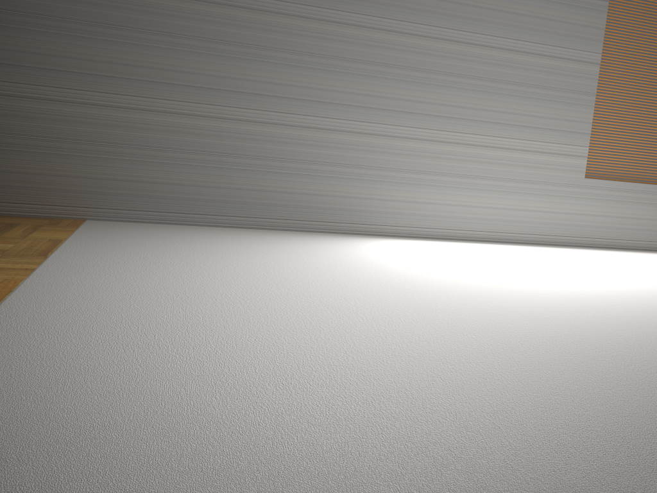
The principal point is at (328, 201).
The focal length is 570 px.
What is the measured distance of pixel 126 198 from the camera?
435 cm

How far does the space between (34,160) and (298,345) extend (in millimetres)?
3055

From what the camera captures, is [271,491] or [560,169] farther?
[560,169]

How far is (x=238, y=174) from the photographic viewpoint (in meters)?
4.55

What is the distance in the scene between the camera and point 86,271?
9.12ft

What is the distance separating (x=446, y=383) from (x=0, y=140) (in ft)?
12.1

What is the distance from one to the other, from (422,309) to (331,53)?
2629mm

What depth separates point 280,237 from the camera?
4.34 m

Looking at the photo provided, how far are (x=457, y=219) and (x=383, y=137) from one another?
1024mm

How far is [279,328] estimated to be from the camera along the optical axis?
2.21 m

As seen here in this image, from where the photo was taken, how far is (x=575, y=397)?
1.81 metres

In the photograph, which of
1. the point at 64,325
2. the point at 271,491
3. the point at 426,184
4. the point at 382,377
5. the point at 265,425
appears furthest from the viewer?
the point at 426,184

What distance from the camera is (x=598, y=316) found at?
9.40 ft

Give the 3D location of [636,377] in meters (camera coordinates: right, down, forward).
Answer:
(1.11, 0.63, 2.05)

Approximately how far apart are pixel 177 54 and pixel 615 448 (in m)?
3.85

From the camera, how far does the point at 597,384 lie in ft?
6.37

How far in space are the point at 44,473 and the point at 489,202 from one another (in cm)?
453

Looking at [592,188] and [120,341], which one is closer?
[120,341]

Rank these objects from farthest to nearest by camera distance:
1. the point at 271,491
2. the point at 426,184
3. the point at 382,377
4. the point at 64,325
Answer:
the point at 426,184 > the point at 64,325 > the point at 382,377 > the point at 271,491

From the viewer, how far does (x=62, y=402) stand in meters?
1.45

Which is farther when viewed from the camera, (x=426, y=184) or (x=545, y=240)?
(x=545, y=240)

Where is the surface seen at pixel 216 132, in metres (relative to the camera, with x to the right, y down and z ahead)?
(-0.88, -0.54, 4.47)

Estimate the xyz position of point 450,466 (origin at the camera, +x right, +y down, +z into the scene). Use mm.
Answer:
(285, 621, 1329)
